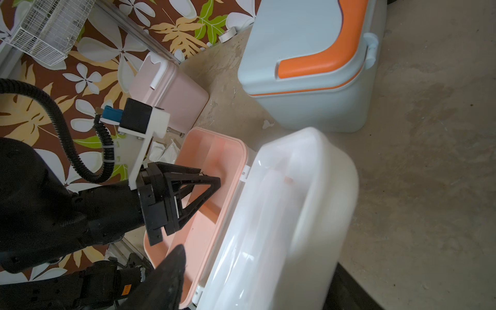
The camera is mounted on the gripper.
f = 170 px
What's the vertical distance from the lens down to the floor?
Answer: 30.0cm
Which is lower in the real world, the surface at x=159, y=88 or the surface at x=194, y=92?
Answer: the surface at x=194, y=92
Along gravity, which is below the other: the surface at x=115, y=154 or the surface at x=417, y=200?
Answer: the surface at x=417, y=200
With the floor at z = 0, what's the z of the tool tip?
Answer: 21.3cm
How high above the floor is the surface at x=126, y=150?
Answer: 23.4cm
